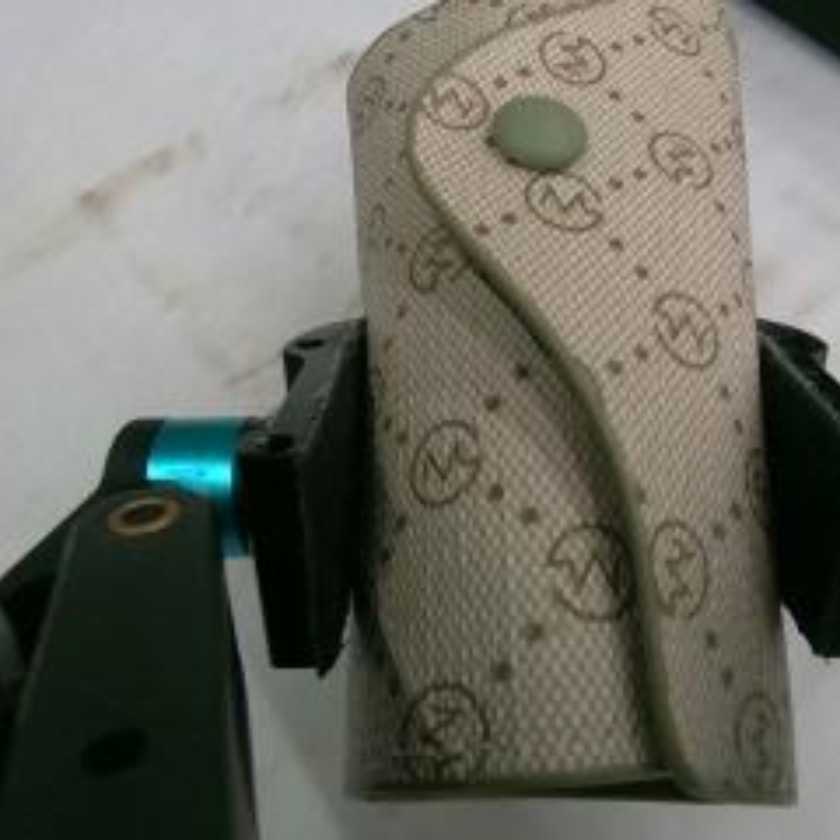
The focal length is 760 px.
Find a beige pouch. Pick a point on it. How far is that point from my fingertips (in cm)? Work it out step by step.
Where the fingertips would meet: at (545, 463), depth ≈ 11.2 cm
Beige pouch: at (572, 649), depth ≈ 7.1 cm
Ahead = object depth - fingertip depth = 7.1 - 11.2 = -4.1 cm
Right of the fingertips ≈ -0.1 cm
Down from the fingertips ≈ 1.5 cm
Straight-line distance = √(ahead² + right² + down²) = √((-4.1)² + (-0.1)² + 1.5²) = 4.4 cm
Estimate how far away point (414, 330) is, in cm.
8.6
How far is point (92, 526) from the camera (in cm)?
7.0
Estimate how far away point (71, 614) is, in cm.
6.0
